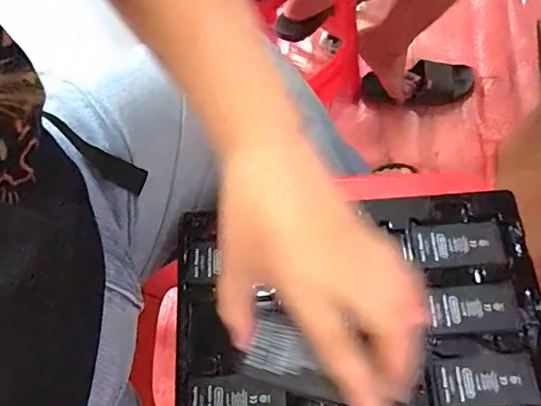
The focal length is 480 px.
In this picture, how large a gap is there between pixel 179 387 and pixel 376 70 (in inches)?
32.98

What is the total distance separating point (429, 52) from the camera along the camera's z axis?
1.106 meters

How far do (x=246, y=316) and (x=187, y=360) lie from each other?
184 mm

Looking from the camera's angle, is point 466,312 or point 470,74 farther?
point 470,74

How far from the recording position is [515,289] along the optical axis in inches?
16.96

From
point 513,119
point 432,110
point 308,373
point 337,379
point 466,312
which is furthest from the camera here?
point 432,110

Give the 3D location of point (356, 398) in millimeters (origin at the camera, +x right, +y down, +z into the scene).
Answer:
(44, 99, 243)

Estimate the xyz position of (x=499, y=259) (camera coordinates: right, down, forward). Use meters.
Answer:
(0.219, 0.054, 0.445)

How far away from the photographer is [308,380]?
0.277m

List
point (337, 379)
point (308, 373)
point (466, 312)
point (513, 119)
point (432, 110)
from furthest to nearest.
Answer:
point (432, 110) > point (513, 119) > point (466, 312) > point (308, 373) > point (337, 379)

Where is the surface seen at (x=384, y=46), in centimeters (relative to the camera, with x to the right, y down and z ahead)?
(23.9, -32.6, 97.3)

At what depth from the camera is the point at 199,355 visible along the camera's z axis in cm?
43.6

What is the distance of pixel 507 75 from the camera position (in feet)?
3.379

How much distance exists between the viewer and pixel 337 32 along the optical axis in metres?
1.044

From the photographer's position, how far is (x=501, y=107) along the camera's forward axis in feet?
3.292

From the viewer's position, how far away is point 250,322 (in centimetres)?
27.9

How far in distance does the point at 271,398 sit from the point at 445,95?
86.6 cm

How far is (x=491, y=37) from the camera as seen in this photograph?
1096 millimetres

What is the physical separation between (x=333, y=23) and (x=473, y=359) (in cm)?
80.2

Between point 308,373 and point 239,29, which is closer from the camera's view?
point 239,29

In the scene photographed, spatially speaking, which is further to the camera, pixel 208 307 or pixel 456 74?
pixel 456 74

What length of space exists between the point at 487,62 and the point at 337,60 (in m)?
0.345

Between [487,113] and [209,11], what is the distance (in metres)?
0.922
